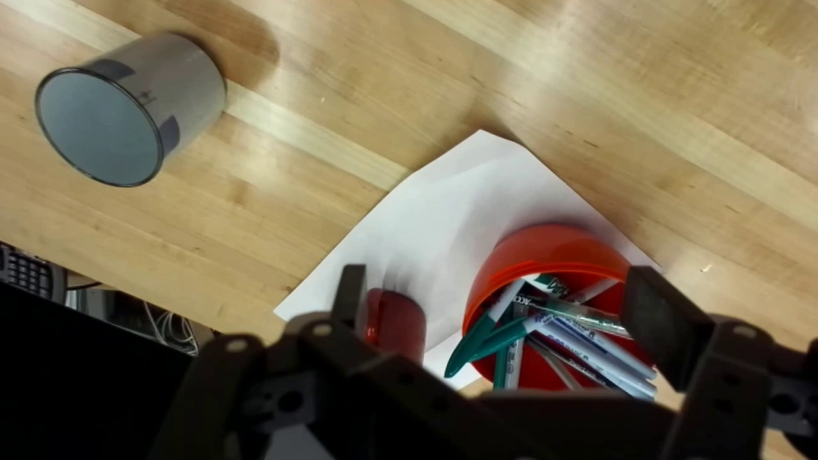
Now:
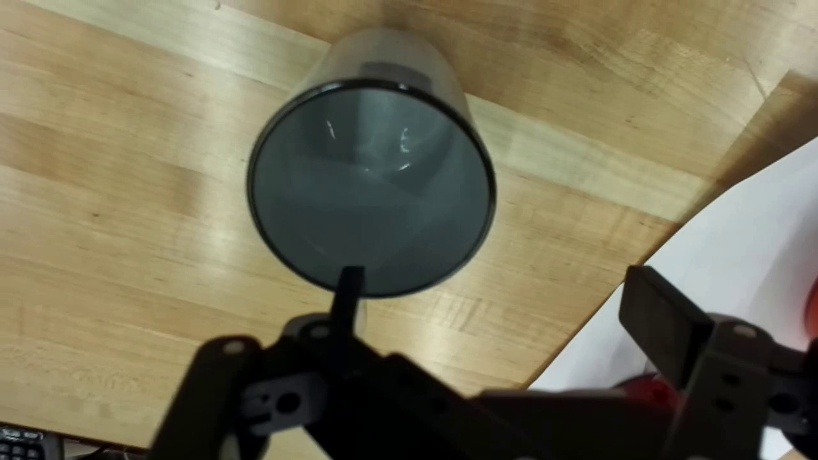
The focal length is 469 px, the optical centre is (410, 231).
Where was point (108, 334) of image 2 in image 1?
[29, 193]
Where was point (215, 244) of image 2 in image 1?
hidden
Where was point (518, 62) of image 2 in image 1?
[264, 67]
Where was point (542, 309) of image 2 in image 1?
[307, 232]
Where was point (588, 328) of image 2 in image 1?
[338, 251]
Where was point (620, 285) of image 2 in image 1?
[356, 226]
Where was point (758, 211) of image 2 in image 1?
[440, 194]
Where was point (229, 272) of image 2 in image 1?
hidden
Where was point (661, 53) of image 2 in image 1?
[357, 78]
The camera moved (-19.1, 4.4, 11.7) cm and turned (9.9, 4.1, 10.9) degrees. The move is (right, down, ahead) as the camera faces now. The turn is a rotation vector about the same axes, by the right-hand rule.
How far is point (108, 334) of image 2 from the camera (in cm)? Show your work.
Match in image 1: (29, 193)
Lens distortion: small
With the camera's turn undone = (29, 193) rotated by (-9.9, -4.1, -10.9) degrees = (-29, 356)
Parallax in x = -29 - 108 = -137 px
Pixels from centre = -29 - 410 = -439 px
Depth = (focal length · move right - pixels from centre · move ahead) / parallax = (469 · (-19.1) - (-439) · 11.7) / (-137) = (-8957.9 - (-5136.3)) / (-137) = -3821.6 / (-137) = 27.9 cm
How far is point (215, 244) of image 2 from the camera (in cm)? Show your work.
Match in image 1: hidden, so can't triangulate
Depth by eye ≈ 25.5 cm
